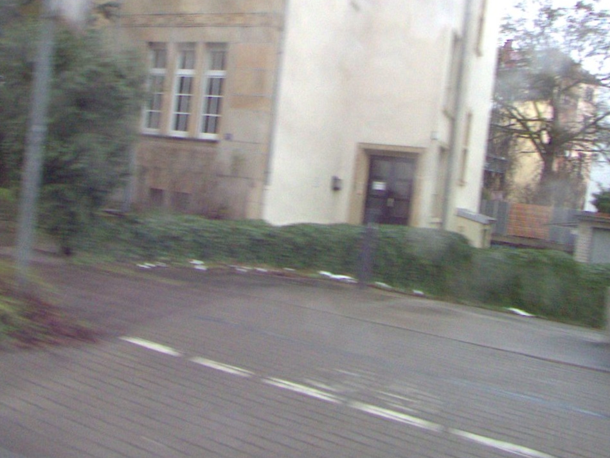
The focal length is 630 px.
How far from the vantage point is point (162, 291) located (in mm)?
7363

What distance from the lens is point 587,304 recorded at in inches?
720

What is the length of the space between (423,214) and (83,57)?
41.7 ft

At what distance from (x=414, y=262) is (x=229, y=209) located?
425 centimetres

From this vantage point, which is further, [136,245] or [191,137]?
[191,137]

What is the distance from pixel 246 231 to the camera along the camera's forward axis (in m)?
10.7

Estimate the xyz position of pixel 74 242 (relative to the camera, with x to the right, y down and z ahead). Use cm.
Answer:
(-324, 19, 869)

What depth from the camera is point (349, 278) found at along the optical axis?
477 inches

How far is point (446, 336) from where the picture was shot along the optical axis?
22.9 feet

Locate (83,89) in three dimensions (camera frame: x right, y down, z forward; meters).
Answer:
(-2.91, -1.76, 8.05)

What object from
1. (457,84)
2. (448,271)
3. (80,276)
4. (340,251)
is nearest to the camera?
(80,276)

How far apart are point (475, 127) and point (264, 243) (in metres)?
14.1

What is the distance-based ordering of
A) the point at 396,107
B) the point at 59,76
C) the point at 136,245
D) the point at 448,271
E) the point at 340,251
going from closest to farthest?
the point at 59,76, the point at 136,245, the point at 340,251, the point at 448,271, the point at 396,107

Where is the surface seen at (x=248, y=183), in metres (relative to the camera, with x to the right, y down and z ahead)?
(-1.31, -1.00, 14.41)

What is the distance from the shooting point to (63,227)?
8646mm

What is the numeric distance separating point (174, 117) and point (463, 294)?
791cm

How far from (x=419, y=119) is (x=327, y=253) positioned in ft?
27.6

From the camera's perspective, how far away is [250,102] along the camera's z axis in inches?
566

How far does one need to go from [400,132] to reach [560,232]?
15.4 meters

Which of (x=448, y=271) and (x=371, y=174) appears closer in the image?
(x=448, y=271)

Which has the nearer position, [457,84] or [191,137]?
[191,137]

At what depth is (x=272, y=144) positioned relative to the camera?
48.0 ft

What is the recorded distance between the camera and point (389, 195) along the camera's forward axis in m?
19.8
